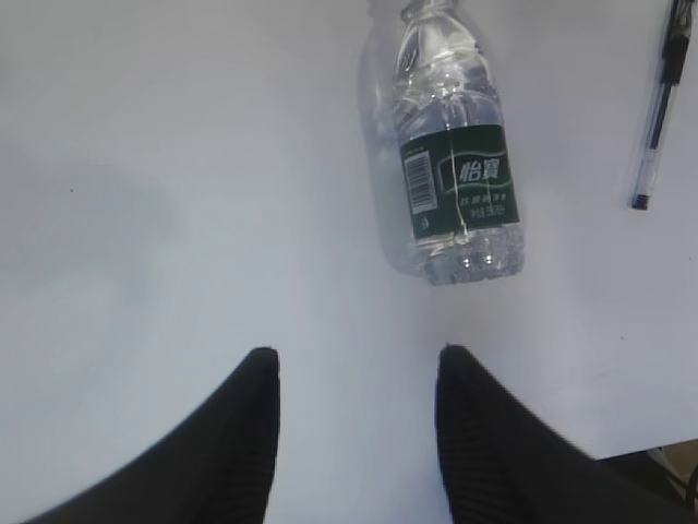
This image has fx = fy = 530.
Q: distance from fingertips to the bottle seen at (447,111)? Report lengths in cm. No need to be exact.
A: 20 centimetres
